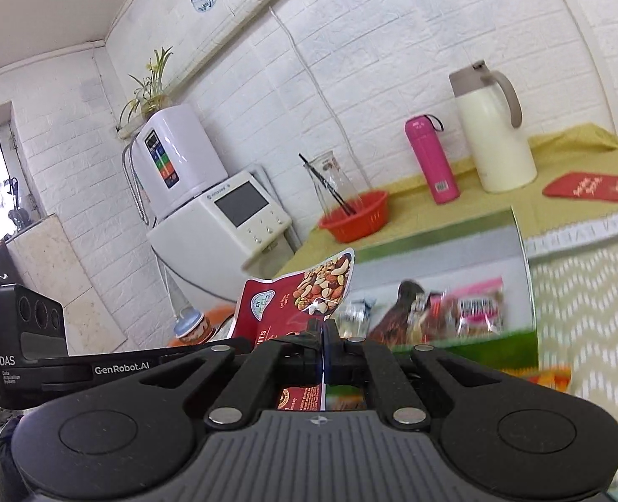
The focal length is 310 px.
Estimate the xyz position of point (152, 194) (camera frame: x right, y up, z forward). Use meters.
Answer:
(-0.520, 0.187, 0.937)

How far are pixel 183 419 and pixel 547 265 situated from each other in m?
0.386

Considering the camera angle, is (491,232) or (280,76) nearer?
(491,232)

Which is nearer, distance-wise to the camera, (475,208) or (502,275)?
(502,275)

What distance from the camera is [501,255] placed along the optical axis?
0.348 metres

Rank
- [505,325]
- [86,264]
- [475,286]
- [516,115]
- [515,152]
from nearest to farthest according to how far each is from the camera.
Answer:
1. [505,325]
2. [475,286]
3. [516,115]
4. [515,152]
5. [86,264]

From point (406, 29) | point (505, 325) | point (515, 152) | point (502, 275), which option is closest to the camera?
point (505, 325)

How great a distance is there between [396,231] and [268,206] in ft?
1.434

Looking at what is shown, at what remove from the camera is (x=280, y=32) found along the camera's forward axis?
0.698 meters

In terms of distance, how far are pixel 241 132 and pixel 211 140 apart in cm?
13.9

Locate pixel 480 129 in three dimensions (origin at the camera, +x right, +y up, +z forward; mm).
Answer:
(334, 239, 514)

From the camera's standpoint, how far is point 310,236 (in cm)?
94.0

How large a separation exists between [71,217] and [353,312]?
1.067 m

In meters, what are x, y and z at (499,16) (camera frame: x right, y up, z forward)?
(0.409, 0.510, 0.439)

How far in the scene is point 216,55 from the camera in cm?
81.7

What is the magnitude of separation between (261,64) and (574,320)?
0.908 m

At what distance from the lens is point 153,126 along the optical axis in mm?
786

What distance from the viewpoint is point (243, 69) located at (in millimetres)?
806

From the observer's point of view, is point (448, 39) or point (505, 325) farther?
point (448, 39)

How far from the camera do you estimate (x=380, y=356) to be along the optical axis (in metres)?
0.084

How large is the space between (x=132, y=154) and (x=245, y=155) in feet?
1.258

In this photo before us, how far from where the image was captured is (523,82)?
49.3 cm

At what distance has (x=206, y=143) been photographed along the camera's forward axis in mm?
884
